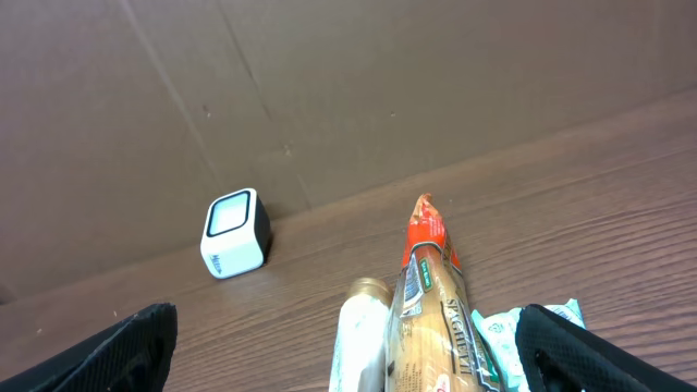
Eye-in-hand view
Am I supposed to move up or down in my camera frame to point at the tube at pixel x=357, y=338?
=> Down
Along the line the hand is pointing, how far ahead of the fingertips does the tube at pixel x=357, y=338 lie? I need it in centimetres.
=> About 13.6 cm
